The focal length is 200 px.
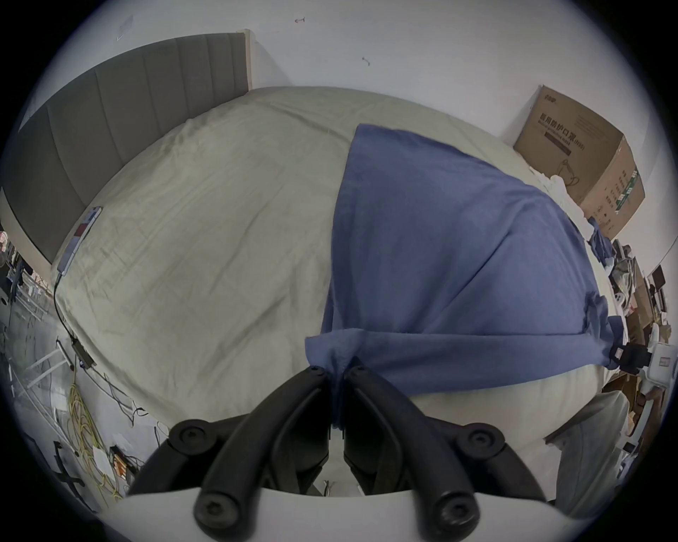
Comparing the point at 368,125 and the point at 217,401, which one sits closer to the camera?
the point at 217,401

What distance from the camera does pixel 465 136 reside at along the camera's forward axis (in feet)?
1.56

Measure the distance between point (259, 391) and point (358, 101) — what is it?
0.77m

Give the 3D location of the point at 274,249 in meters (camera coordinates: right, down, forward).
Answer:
(-0.055, -0.019, 0.164)

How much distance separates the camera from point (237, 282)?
0.14 m

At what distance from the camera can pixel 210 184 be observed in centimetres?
21.0

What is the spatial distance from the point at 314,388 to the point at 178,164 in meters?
0.40

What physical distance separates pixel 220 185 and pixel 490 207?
1.252 ft

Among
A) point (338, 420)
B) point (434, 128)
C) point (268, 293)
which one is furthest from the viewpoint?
point (434, 128)

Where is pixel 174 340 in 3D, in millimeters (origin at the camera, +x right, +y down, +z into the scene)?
(-126, 52, 113)

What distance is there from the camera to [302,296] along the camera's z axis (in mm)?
144

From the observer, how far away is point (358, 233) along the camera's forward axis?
0.589 feet

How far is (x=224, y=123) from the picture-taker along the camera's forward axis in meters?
0.35

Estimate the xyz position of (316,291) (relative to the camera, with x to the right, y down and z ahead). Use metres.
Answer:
(-0.017, 0.015, 0.147)

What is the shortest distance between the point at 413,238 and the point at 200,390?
0.22 meters

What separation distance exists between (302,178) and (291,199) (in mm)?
42

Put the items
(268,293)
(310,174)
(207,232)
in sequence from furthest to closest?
(310,174)
(207,232)
(268,293)

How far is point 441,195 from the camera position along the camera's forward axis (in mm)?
235

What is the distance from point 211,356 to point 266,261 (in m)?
0.09

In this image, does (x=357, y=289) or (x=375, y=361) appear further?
(x=357, y=289)

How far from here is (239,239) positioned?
0.17m

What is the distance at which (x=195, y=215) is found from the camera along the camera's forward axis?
0.590 feet

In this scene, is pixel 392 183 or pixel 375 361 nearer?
pixel 375 361
